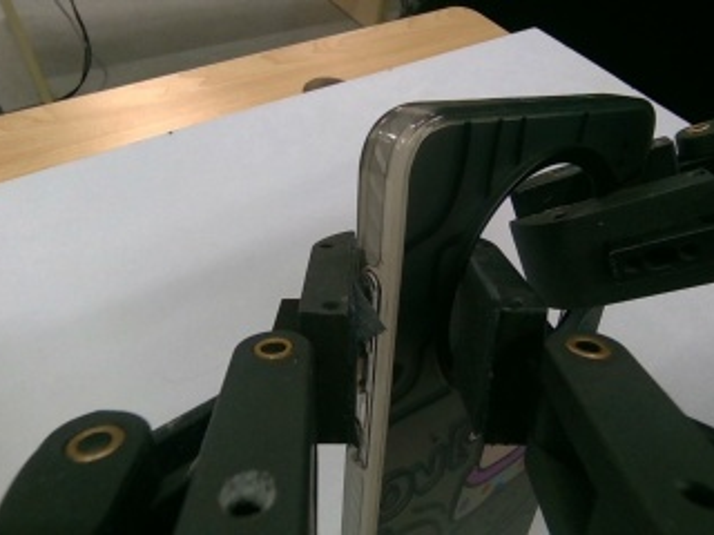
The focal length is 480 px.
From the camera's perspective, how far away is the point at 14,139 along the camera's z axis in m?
0.35

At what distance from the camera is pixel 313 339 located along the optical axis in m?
0.08

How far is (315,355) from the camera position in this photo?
0.261 feet

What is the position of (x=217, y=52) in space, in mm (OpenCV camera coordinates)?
(-483, -747, 1658)

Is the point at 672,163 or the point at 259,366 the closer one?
the point at 259,366

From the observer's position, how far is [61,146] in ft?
1.15

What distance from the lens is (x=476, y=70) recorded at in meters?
0.45

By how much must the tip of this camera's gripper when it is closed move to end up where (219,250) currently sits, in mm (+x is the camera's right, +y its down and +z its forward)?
(-90, -16, 172)

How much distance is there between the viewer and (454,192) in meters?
0.08

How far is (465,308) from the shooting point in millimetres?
87

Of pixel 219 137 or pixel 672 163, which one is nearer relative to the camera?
pixel 672 163

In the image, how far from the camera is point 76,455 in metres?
0.06

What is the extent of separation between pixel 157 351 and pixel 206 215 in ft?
0.31

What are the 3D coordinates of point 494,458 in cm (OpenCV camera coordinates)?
(3.6, 5.0, 12.7)

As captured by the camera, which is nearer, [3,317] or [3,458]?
[3,458]

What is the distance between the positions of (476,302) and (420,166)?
0.03m

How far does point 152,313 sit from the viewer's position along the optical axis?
10.00 inches

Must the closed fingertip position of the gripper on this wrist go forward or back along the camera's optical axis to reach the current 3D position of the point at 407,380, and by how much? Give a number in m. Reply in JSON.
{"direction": "back", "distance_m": 0.019}

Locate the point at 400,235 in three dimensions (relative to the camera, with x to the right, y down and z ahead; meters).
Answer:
(0.007, -0.005, 0.081)

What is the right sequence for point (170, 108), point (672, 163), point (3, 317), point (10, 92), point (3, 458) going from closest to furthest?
1. point (672, 163)
2. point (3, 458)
3. point (3, 317)
4. point (170, 108)
5. point (10, 92)

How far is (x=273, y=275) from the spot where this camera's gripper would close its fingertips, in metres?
0.17

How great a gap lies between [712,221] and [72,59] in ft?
5.94

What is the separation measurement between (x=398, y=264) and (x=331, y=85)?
0.39m

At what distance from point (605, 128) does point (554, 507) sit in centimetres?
6.9

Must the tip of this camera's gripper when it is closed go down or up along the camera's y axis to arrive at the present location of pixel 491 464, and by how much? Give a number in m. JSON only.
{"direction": "down", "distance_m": 0.046}

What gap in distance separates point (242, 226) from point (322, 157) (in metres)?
0.09

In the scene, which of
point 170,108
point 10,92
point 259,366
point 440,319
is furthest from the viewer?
point 10,92
